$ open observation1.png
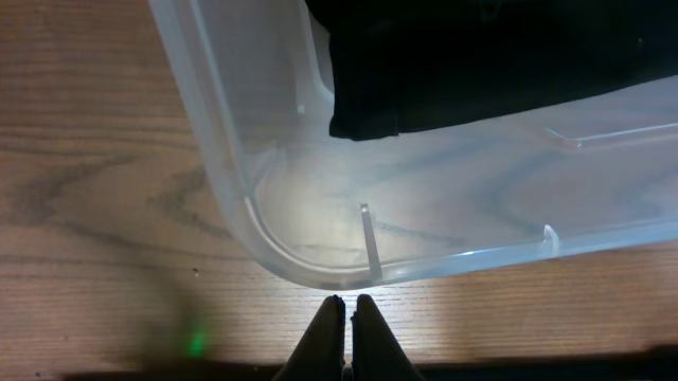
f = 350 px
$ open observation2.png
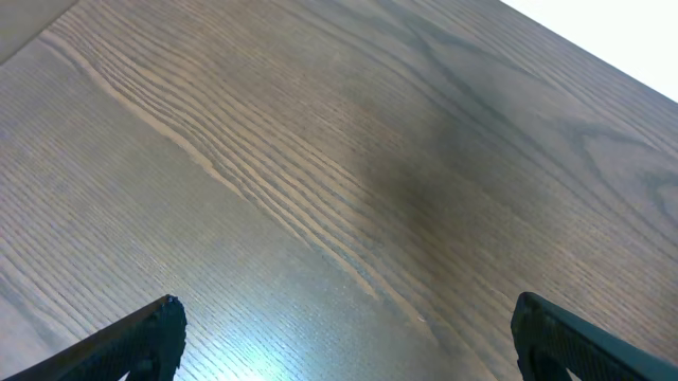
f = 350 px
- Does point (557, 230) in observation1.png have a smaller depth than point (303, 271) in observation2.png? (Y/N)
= Y
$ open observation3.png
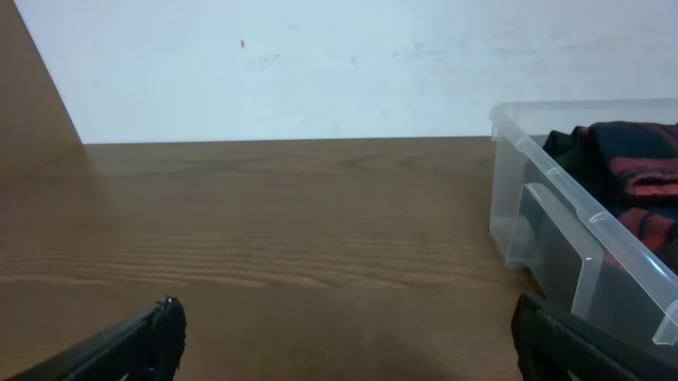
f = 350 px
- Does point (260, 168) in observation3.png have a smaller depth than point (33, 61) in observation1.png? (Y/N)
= N
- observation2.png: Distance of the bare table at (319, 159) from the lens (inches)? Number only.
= 13.2
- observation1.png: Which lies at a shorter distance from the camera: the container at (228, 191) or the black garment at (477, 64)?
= black garment
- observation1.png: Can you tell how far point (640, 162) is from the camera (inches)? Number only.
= 8.7
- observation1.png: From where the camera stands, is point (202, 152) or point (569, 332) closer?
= point (202, 152)
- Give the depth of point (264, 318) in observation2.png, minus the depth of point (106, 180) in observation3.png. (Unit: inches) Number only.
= -8.8
